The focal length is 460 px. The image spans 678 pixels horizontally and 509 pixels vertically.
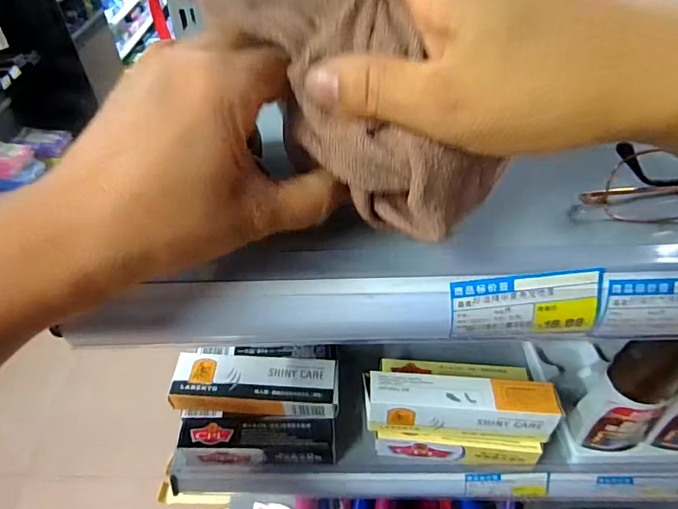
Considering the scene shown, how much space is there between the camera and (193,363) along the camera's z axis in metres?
0.404

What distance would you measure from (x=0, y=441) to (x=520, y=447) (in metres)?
2.070

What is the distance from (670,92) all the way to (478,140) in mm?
50

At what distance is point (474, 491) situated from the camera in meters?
0.407

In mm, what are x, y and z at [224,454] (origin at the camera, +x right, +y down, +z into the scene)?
(-99, 172, 395)

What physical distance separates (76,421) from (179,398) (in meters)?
2.043

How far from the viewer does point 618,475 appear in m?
0.403

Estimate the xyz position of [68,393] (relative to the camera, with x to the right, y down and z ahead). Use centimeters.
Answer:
(-120.4, 62.0, 198.3)

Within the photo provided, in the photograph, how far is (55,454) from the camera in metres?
1.921

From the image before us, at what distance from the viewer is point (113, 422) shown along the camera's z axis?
7.089ft

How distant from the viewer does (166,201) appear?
15.6 cm

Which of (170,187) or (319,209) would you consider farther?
(319,209)

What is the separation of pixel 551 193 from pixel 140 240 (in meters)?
0.217

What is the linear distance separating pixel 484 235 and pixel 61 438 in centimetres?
229.4

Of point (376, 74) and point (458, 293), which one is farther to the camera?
point (458, 293)

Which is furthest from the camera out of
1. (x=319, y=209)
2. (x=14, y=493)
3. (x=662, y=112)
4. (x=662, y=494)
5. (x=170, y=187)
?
(x=14, y=493)

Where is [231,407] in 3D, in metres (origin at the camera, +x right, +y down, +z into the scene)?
(-0.093, 0.131, 0.391)

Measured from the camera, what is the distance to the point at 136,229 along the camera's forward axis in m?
0.154

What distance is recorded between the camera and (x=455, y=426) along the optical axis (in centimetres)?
37.4

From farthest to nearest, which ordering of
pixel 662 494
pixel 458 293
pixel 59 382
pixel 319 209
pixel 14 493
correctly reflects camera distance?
1. pixel 59 382
2. pixel 14 493
3. pixel 662 494
4. pixel 458 293
5. pixel 319 209

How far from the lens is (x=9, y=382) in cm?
174.2

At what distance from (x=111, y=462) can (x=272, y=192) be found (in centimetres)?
242.2

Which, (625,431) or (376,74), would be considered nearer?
(376,74)
